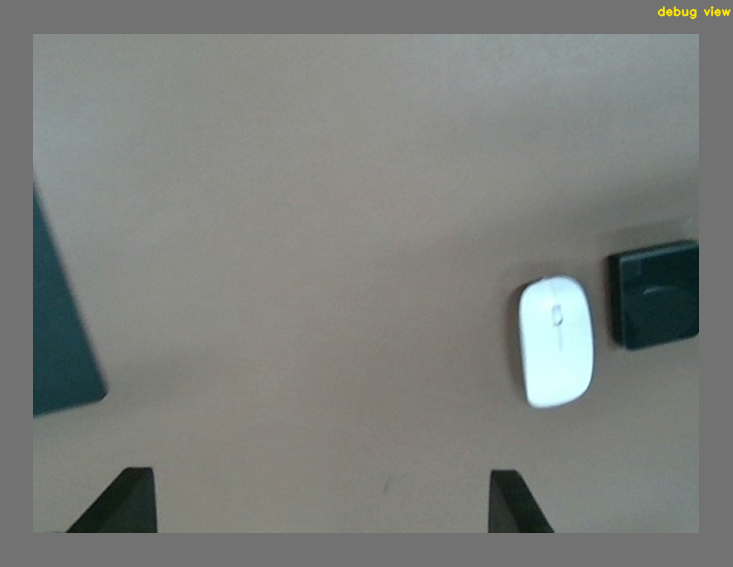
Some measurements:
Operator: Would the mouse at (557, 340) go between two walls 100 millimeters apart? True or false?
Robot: True
